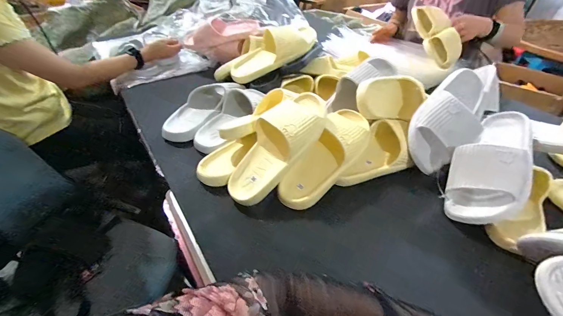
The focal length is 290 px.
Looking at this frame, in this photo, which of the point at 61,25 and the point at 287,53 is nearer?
the point at 287,53

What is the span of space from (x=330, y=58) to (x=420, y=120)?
1.249 ft

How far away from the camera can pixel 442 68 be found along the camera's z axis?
86.0 centimetres

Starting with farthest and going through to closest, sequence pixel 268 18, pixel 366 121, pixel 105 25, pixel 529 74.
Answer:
pixel 529 74 → pixel 105 25 → pixel 268 18 → pixel 366 121

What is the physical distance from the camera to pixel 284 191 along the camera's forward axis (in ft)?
1.655

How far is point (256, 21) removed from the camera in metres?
0.911

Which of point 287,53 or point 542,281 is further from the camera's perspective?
point 287,53

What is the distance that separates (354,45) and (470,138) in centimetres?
63.1

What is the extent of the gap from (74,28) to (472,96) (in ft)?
4.976

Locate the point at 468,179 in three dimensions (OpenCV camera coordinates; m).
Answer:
(0.315, 0.036, 0.483)

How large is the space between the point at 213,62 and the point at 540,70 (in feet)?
8.097

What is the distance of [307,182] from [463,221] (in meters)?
0.265

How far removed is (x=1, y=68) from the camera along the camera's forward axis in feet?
2.484

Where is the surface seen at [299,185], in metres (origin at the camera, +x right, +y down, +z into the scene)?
(0.033, 0.048, 0.512)

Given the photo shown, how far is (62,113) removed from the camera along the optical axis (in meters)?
0.943

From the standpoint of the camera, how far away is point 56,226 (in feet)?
2.760

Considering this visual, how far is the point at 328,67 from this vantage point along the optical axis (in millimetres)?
823

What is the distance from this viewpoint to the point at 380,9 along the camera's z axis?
8.316ft

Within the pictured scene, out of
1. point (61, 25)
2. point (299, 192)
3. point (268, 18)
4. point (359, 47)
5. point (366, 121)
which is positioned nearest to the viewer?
point (299, 192)

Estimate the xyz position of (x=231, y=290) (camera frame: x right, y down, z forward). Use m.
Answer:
(-0.040, 0.106, 0.229)

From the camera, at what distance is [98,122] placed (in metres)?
1.058

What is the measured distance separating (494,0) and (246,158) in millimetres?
1125

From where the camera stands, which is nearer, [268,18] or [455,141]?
[455,141]
